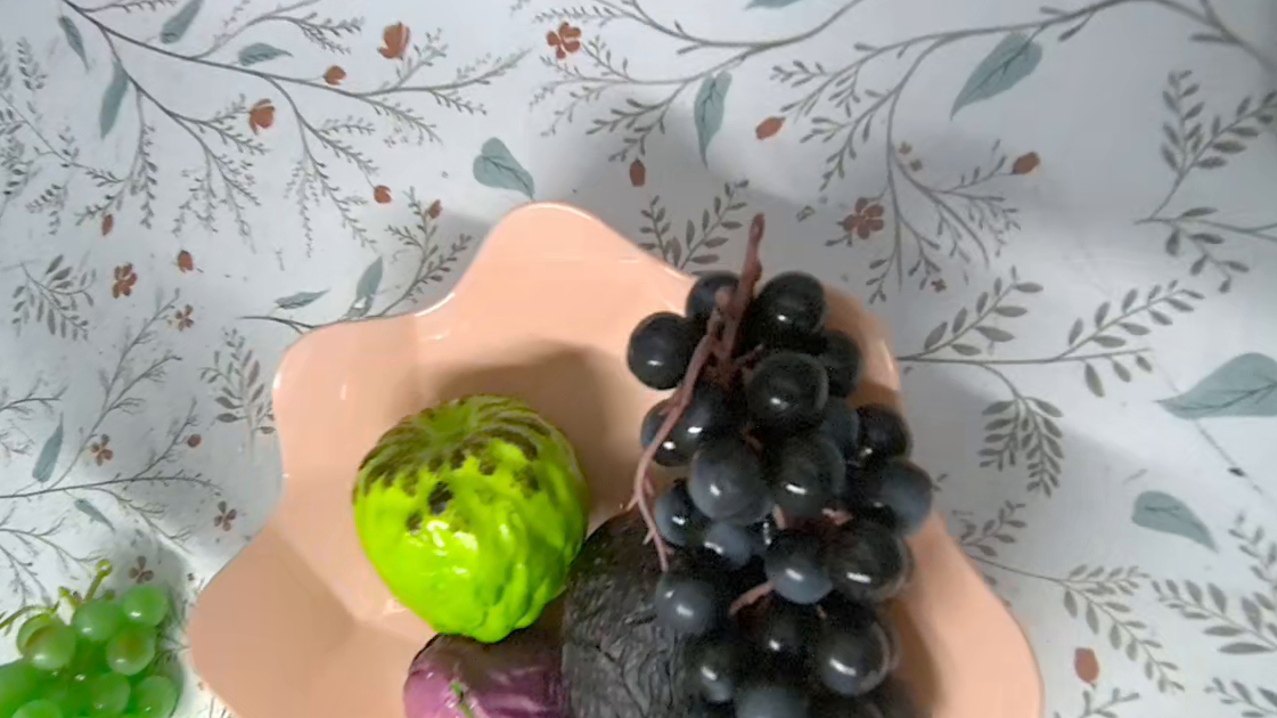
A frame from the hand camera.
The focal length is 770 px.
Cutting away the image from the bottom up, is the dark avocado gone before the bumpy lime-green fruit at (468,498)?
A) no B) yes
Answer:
B)
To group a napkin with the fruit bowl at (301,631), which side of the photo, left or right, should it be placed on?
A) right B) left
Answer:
B)
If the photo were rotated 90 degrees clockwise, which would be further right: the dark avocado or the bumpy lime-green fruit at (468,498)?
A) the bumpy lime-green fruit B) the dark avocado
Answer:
A)
